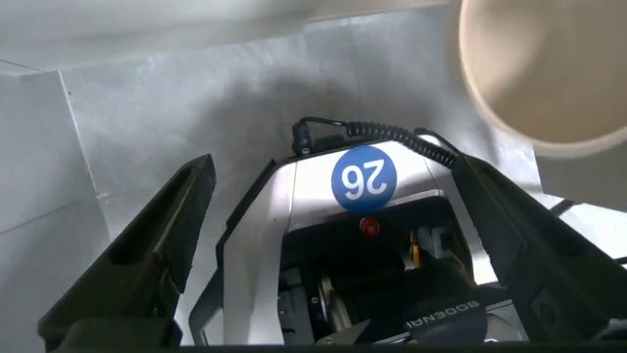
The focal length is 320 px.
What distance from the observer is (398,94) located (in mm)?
661

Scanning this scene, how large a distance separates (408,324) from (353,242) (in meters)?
0.184

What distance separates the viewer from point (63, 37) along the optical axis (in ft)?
1.067

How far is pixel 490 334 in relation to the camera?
0.950ft

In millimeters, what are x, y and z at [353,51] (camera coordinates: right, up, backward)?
(79, 249, -616)

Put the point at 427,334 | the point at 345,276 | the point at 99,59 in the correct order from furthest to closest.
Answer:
1. the point at 345,276
2. the point at 99,59
3. the point at 427,334

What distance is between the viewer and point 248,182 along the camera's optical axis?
2.129 feet

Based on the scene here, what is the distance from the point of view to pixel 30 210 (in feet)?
1.449

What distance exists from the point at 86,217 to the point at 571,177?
0.871 m

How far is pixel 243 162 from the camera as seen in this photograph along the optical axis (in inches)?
25.15

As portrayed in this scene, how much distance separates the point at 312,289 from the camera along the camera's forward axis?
525 mm

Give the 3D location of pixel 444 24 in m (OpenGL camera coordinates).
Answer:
(0.267, 0.316, -0.641)

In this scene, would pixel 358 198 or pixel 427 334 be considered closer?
pixel 427 334

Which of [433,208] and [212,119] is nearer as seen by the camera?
[433,208]

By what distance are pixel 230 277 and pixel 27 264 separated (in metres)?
0.267

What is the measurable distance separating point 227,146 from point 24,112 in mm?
302

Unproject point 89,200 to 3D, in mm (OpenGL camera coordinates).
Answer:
(-411, -37, -586)

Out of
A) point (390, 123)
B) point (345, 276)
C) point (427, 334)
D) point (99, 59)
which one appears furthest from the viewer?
point (390, 123)

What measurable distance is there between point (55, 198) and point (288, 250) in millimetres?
375

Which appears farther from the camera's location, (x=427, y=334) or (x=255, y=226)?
(x=255, y=226)

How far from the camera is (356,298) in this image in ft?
1.226

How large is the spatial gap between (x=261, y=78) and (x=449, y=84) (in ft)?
1.301

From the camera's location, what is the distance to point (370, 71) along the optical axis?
0.635 m
